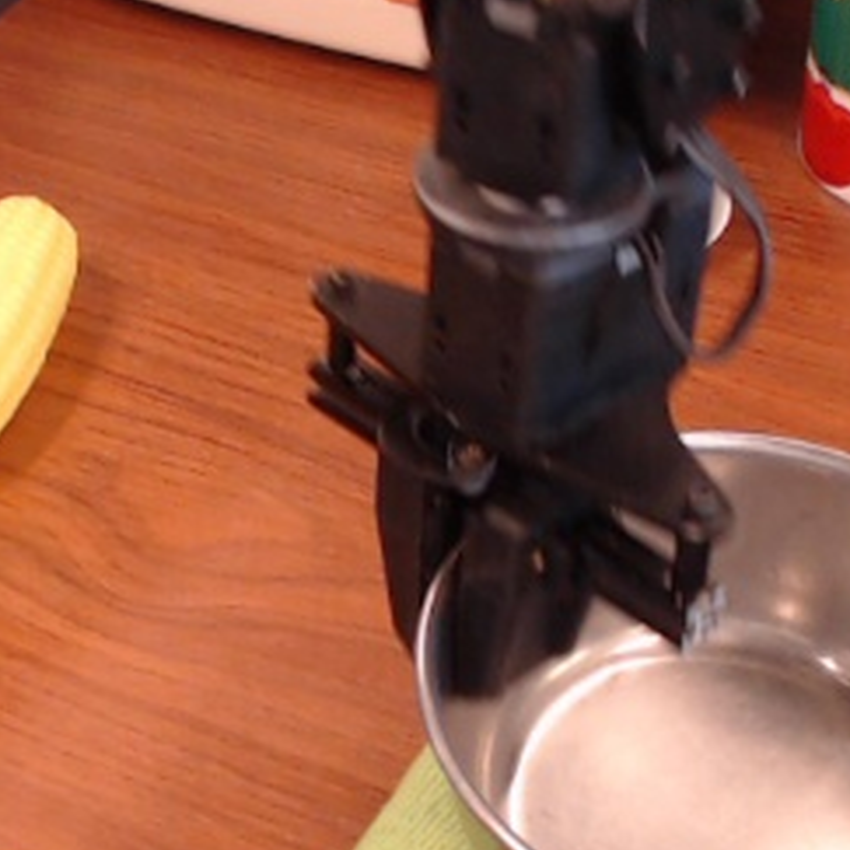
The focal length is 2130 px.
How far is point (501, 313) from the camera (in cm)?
36.0
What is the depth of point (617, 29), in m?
0.332
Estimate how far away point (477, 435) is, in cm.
37.5
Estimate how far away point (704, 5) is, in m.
0.338
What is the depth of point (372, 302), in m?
0.406
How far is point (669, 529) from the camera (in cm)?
35.8
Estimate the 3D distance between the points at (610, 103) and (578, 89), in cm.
1.0
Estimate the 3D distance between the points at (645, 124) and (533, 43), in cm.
2.3
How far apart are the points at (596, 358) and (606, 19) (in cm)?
6.6
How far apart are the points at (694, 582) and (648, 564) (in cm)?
1.2
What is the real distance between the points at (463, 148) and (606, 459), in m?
0.060
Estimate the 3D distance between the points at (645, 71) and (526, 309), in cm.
4.6
